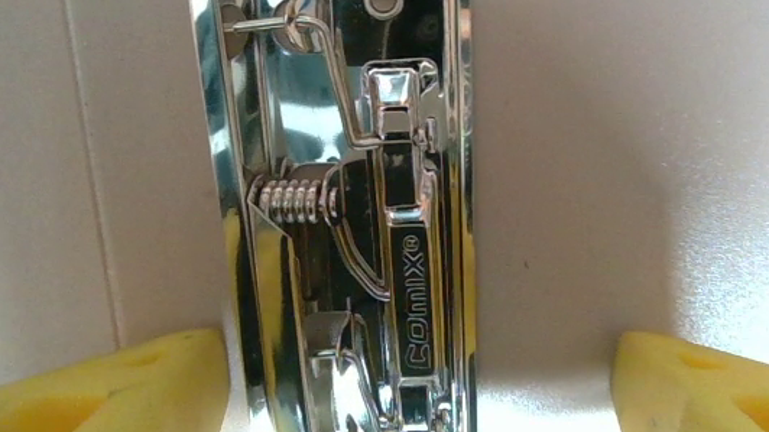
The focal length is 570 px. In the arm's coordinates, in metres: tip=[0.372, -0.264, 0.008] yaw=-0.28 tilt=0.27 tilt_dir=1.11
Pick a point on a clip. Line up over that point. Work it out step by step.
Clip: at (349, 234)
Where the gripper would land: (419, 358)
Offset right in the picture ≈ -0.011 m
Offset up in the picture ≈ 0.023 m
Picture right, in the arm's axes = (cos(yaw), sin(yaw)) = (cos(-0.28), sin(-0.28)) = (0.961, -0.276)
Picture up, in the arm's axes = (-sin(yaw), cos(yaw)) = (0.276, 0.961)
Move = offset right * picture right + offset up * picture up = -0.011 * (0.961, -0.276) + 0.023 * (0.276, 0.961) = (-0.004, 0.025) m
Goal = tip + move = (0.372, -0.264) + (-0.004, 0.025) = (0.368, -0.239) m
Distance to move = sqrt((-0.004)^2 + 0.025^2) = 0.025 m
Already lined up (within 0.02 m)? 0.025 >= 0.02, so no
